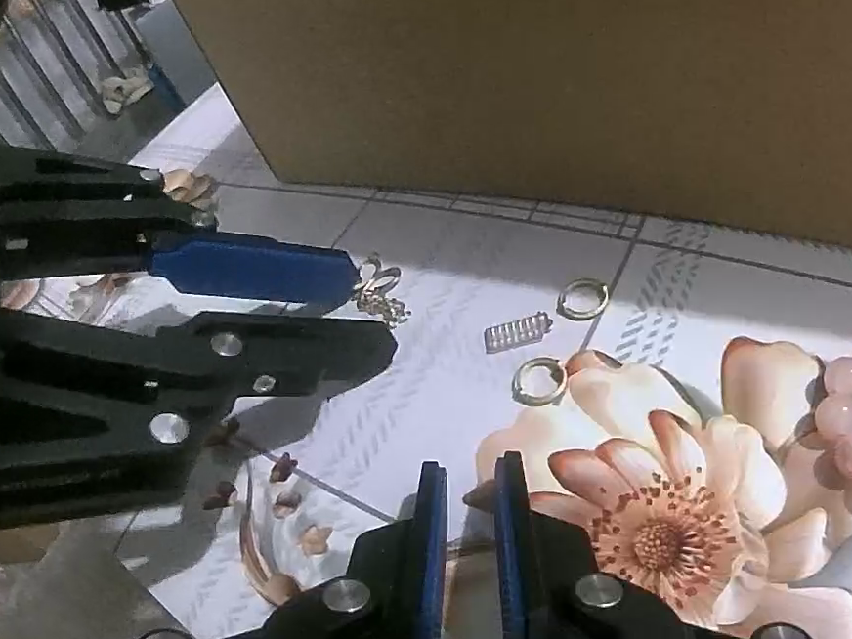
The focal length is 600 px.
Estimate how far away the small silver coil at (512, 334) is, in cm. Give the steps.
Real size ≈ 1.9 cm
Endpoints: (484, 344), (552, 322)
Size in pixels = √((552 - 484)² + (344 - 322)²) = 71 px
Depth = focal length · real size / size in pixels = 600 · 1.9 / 71 = 16.1 cm
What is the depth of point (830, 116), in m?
0.11
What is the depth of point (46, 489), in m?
0.08
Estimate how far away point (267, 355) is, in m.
0.13
